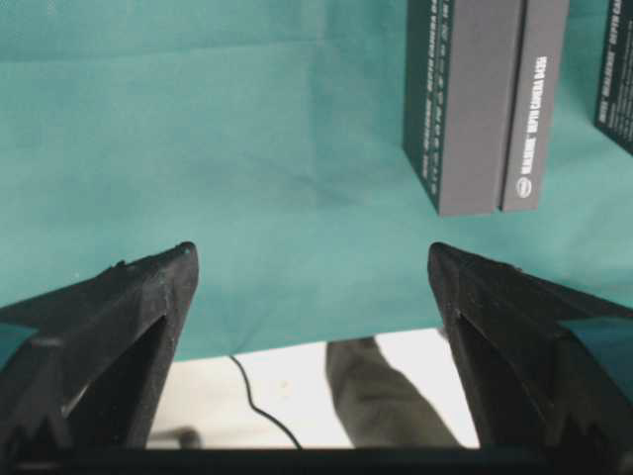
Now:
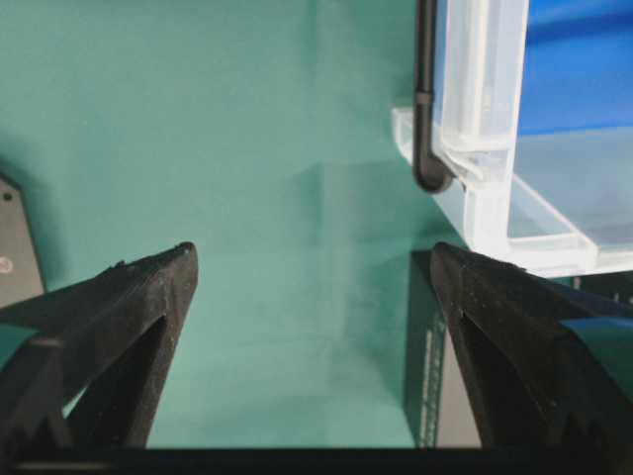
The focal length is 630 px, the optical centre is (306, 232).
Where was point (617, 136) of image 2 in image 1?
out of view
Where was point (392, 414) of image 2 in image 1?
[389, 154]
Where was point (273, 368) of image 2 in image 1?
[239, 83]
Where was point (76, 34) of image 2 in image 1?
out of view
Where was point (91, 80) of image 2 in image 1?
out of view
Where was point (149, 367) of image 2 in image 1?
on the gripper
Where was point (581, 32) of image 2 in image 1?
out of view
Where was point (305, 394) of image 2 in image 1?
[281, 122]
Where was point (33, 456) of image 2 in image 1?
on the gripper
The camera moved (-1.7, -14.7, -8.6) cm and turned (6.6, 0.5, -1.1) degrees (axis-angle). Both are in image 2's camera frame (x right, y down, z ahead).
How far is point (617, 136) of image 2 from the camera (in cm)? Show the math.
Same point in image 1: out of view, so can't triangulate
Depth by eye ~ 38.6 cm
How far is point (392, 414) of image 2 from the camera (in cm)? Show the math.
Same point in image 1: (389, 154)
Lens distortion: small
Corrected for the turn = (389, 154) rotated by (-6.6, -0.5, 1.1) degrees = (384, 229)
Parallax in y = 229 - 414 = -185 px
Pixels from centre = 229 - 232 = -3 px
Depth = (focal length * move down - pixels from centre * move ahead) / parallax = (630 * (-14.7) - (-3) * (-8.6)) / (-185) = (-9261 - 25.8) / (-185) = -9286.8 / (-185) = 50.2 cm
